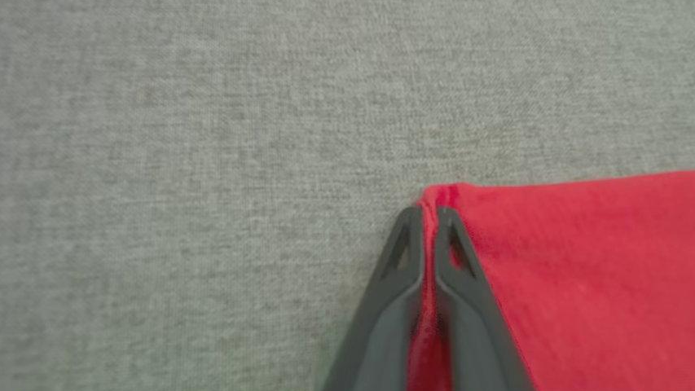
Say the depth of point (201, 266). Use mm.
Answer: 90 mm.
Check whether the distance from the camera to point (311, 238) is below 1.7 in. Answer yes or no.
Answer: No.
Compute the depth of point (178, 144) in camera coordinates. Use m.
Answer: 0.101 m.
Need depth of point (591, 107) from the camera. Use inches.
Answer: 4.2 in.
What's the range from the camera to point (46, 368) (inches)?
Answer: 3.3 in.
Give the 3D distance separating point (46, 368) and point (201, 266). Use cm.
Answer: 3.3 cm.
